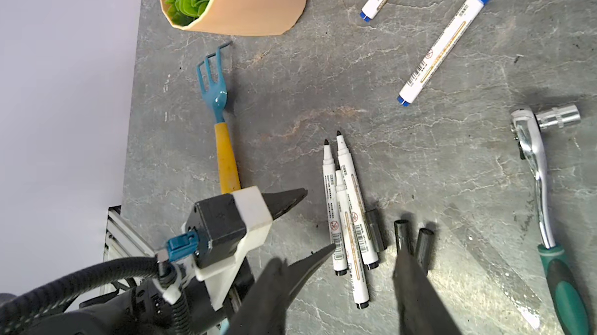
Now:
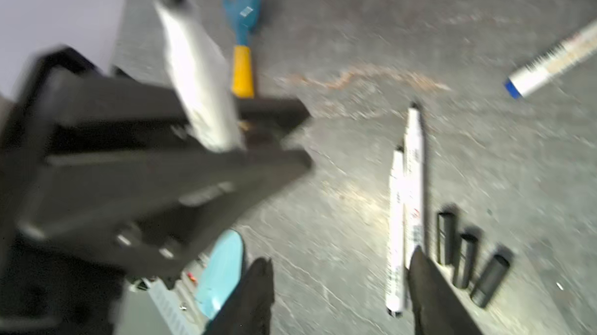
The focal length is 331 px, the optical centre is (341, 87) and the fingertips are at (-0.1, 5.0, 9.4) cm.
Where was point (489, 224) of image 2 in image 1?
[415, 206]
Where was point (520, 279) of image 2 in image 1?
[445, 243]
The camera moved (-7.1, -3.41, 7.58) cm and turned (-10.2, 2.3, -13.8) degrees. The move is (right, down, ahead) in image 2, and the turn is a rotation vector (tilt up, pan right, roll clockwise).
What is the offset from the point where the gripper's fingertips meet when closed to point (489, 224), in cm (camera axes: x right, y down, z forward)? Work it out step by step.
Same point in image 1: (415, 206)
Lens distortion: small
Corrected for the turn = (415, 206) rotated by (10.2, -2.3, 13.8) degrees = (376, 154)
Disparity in x = 376 - 489 = -113 px
Pixels from centre = 376 - 341 = 35 px
Depth = (focal length · move right - pixels from centre · move ahead) / disparity = (331 · (-7.1) - 35 · 7.58) / (-113) = (-2350.1 - 265.3) / (-113) = -2615.4 / (-113) = 23.1 cm
Right of the camera ≈ 10.4 cm
Down from the camera ≈ 9.0 cm
From the fingertips = (right, down, depth) - fingertips = (10.4, 9.0, 23.1) - (-0.1, 5.0, 9.4) = (10.5, 4.0, 13.7) cm
Between the fingers? no
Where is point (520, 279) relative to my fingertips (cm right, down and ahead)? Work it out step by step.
Same point in image 1: (445, 243)
Lens distortion: small
Corrected for the turn = (445, 243) rotated by (10.2, -2.3, 13.8) degrees = (394, 192)
Disparity in x = 394 - 520 = -126 px
Pixels from centre = 394 - 341 = 53 px
Depth = (focal length · move right - pixels from centre · move ahead) / disparity = (331 · (-7.1) - 53 · 7.58) / (-126) = (-2350.1 - 401.74) / (-126) = -2751.84 / (-126) = 21.8 cm
Right of the camera ≈ 11.8 cm
Down from the camera ≈ 11.9 cm
From the fingertips = (right, down, depth) - fingertips = (11.8, 11.9, 21.8) - (-0.1, 5.0, 9.4) = (11.9, 6.9, 12.4) cm
Between the fingers? no
